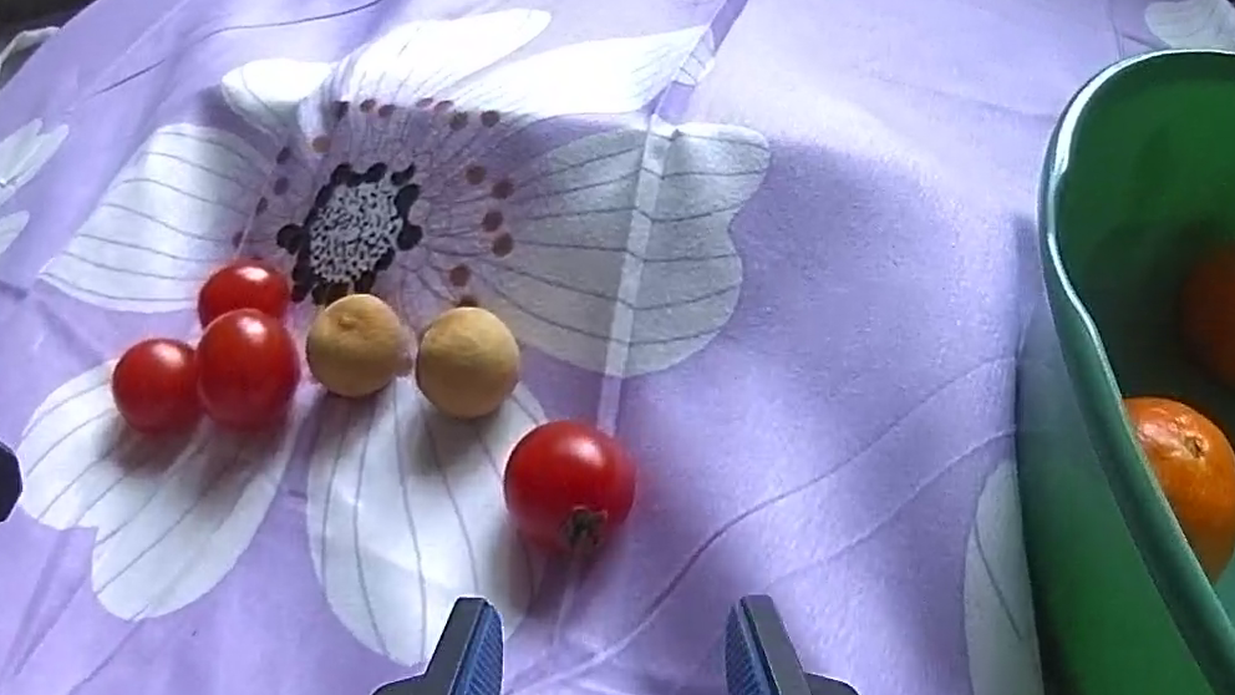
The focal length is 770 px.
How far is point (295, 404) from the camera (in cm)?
19.7
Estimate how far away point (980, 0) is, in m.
0.277
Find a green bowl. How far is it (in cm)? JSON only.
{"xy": [1234, 663], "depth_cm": 6.6}
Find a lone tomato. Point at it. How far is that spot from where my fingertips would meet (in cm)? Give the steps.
Where the fingertips would meet: at (625, 632), depth ≈ 12.9 cm
Lone tomato: at (569, 485), depth ≈ 15.3 cm
Ahead = object depth - fingertip depth = 15.3 - 12.9 = 2.4 cm
Right of the fingertips ≈ -1.1 cm
Down from the fingertips ≈ -2.4 cm
Distance = √(ahead² + right² + down²) = √(2.4² + (-1.1)² + (-2.4)²) = 3.6 cm
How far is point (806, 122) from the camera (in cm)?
19.3
